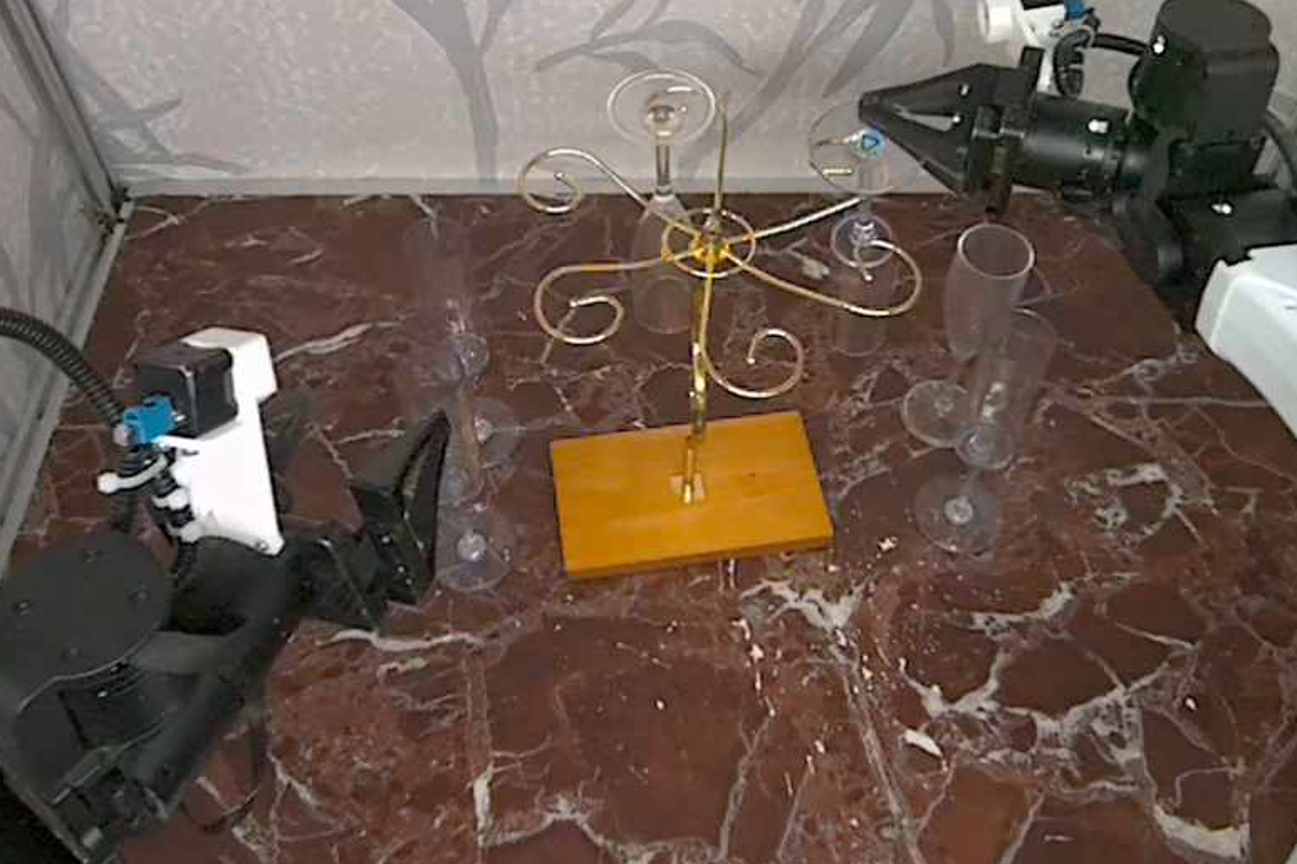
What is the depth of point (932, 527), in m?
0.994
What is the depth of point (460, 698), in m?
0.906
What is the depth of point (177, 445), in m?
0.488
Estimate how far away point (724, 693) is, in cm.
90.8
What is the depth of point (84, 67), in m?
1.158
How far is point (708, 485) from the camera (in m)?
0.998
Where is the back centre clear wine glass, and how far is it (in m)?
(660, 109), 0.812 m
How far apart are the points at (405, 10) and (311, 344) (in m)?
0.315
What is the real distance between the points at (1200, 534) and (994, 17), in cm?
48.6
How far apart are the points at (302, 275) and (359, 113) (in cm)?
17.3
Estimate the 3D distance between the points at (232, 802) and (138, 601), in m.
0.514
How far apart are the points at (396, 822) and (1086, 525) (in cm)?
58.0
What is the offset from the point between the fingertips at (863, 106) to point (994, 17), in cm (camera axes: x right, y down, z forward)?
8.0, -5.4, -0.8
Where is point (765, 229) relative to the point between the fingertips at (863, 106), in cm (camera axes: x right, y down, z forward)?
-6.1, 7.7, 0.1
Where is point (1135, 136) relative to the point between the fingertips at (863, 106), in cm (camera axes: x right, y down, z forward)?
14.3, 2.8, -6.8
